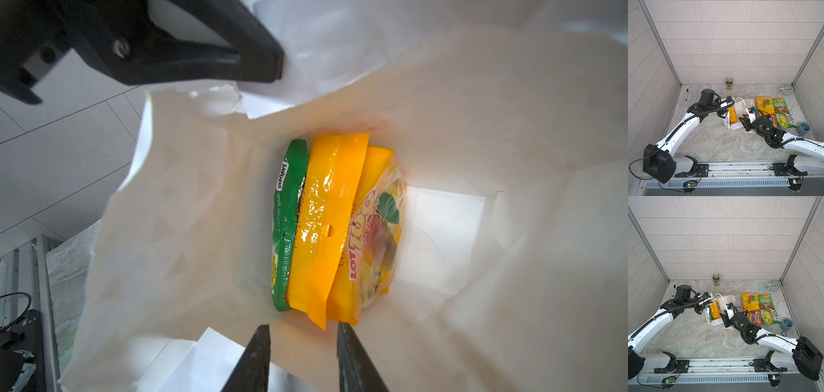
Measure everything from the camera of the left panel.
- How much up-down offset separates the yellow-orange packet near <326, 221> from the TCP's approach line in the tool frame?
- up 0.010 m
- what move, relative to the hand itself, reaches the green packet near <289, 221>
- left 0.009 m, then up 0.005 m, then forward 0.086 m
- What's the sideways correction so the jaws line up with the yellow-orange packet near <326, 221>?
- right 0.019 m
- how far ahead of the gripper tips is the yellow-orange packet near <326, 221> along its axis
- around 0.076 m
